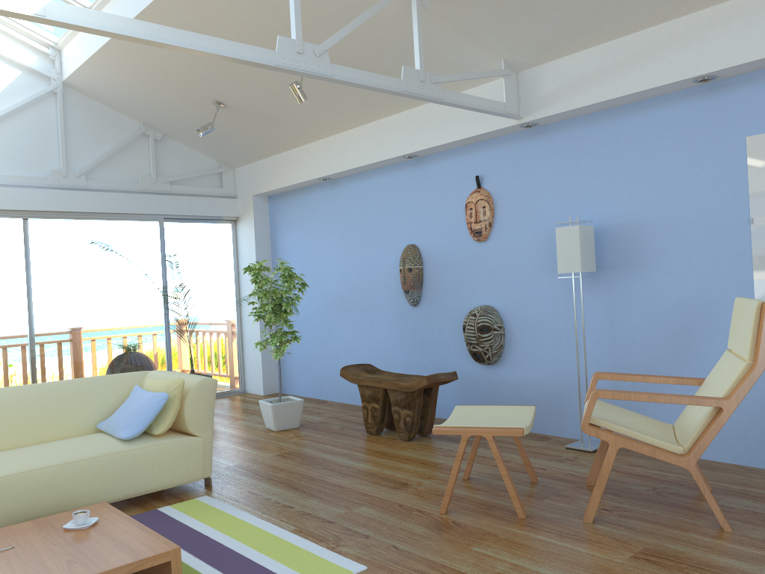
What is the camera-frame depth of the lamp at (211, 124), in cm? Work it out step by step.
Edges: (222, 102), (200, 137)
Actual size across the view ≈ 37.1 cm
Size in the image = √((222 − 200)² + (137 − 102)²) = 41 px
Focal length ≈ 660 px
Depth = focal length × actual size / size in the image = 660 × 37.1 / 41 = 597.2 cm
